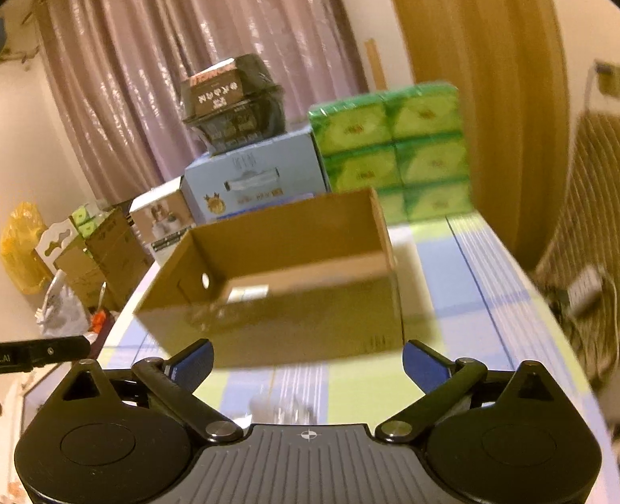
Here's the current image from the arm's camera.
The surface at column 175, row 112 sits 1.324 m from the camera.
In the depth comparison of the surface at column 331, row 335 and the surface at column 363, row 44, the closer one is the surface at column 331, row 335.
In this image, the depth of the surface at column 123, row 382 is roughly 0.071 m.
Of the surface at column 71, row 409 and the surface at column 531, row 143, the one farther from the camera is the surface at column 531, row 143.
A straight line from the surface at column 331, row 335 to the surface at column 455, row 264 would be 0.251 m long.
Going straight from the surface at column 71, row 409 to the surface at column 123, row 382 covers 0.025 m.
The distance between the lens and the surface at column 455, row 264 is 0.446 m.
